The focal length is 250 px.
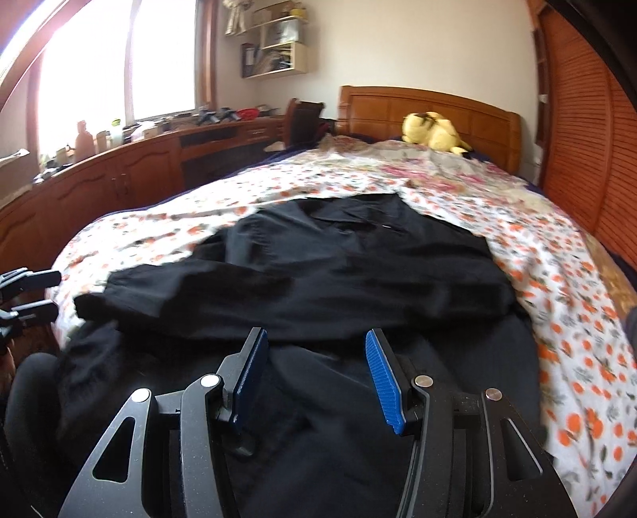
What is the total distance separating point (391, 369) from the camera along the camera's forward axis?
82mm

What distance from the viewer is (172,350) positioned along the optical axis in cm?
17.0

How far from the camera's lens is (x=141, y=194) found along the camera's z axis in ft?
2.958

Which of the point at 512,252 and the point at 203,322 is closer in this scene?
the point at 203,322

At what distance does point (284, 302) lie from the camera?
8.45 inches

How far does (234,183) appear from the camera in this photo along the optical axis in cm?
75.0

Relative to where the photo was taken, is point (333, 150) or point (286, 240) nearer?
point (286, 240)

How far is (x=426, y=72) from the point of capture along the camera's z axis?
1250 mm

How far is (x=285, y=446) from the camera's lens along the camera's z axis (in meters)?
0.120

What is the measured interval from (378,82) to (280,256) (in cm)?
186.1

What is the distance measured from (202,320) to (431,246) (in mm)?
294

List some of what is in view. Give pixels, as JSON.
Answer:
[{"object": "orange-print bedspread", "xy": [565, 302]}]

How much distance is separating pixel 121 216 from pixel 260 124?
4.431 feet

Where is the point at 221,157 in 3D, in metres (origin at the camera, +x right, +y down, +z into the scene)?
(-0.602, -0.684, 1.347)

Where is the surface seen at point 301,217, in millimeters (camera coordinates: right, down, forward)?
(-28, -81, 391)

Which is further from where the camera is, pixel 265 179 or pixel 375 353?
pixel 265 179

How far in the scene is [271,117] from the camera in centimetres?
178.0

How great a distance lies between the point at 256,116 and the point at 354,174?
132.7cm
